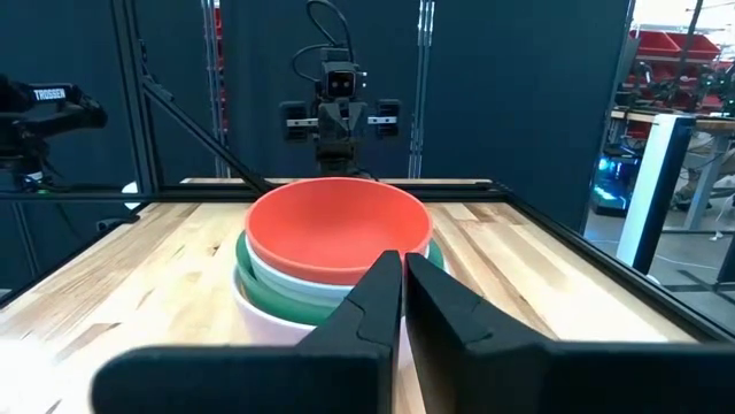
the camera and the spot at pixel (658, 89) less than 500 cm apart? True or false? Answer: True.
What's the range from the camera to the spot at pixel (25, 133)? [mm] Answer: The camera is 679 mm from the spot at pixel (25, 133).
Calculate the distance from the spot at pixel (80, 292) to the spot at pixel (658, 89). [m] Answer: They're about 3.906 m apart.
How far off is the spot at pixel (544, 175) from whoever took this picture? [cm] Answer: I'd estimate 150.5 cm.
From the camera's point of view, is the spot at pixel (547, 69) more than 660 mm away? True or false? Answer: True.
